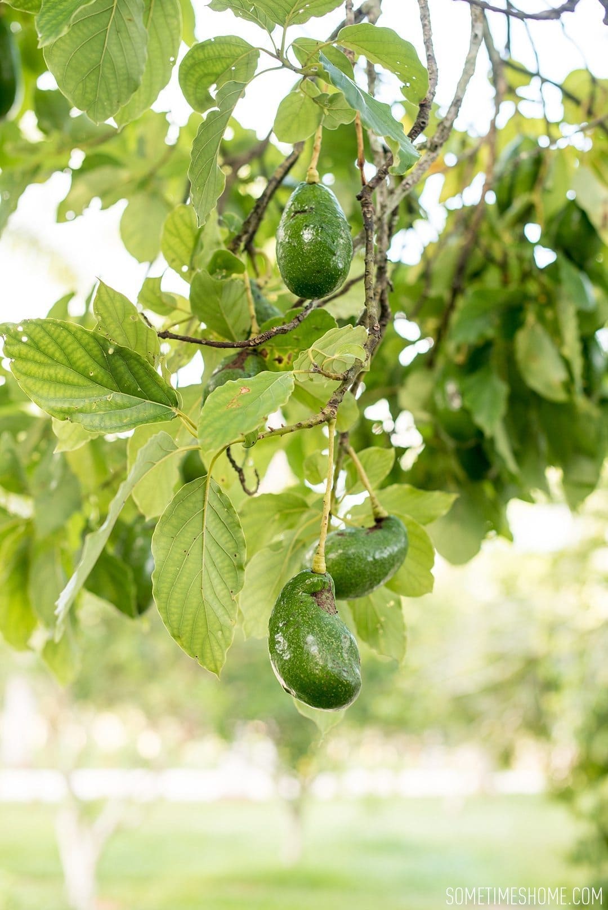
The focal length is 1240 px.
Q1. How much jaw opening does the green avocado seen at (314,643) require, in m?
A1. about 0.063m

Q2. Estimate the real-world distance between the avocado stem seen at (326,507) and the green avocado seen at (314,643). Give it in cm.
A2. about 10.4cm

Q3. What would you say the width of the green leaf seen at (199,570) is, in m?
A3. about 0.075m

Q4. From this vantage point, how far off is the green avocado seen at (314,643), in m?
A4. about 0.932m

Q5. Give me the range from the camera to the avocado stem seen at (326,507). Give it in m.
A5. about 0.950m

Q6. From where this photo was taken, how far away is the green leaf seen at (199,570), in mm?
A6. about 1028mm

